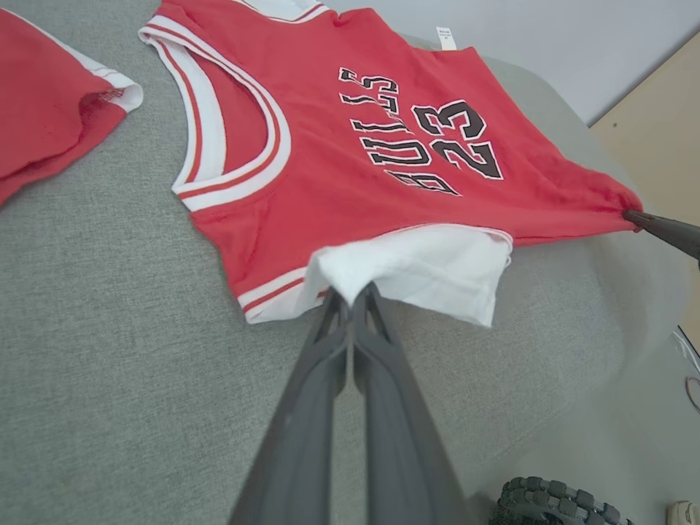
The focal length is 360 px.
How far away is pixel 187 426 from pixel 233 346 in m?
0.039

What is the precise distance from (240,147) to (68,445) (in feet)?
0.552

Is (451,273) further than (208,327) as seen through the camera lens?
No

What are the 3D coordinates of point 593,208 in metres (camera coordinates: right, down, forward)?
(0.250, -0.056, 0.363)

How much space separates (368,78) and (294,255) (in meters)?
0.205

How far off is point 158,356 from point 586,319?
341 millimetres

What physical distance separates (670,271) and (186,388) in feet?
1.825

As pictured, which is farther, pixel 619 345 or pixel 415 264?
pixel 619 345

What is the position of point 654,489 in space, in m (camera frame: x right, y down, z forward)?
(0.609, 0.456, 0.698)

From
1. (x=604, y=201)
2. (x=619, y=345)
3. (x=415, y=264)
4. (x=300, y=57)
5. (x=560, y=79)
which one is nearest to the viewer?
(x=415, y=264)

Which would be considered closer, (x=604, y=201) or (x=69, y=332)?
(x=69, y=332)

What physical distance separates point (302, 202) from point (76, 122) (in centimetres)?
12.2

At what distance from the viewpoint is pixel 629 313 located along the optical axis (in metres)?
0.357

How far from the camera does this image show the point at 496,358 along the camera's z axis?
26.0 centimetres

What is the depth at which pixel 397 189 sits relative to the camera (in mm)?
253

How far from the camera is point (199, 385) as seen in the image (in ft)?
0.534

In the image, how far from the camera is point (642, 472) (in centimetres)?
70.6

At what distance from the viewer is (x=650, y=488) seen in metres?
0.694

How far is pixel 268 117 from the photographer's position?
0.764ft

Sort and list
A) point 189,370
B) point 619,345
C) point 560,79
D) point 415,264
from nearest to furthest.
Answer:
point 415,264 < point 189,370 < point 619,345 < point 560,79

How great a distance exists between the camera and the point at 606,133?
123.1 cm

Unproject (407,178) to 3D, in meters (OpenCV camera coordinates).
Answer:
(0.043, -0.064, 0.269)

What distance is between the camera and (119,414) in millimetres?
146
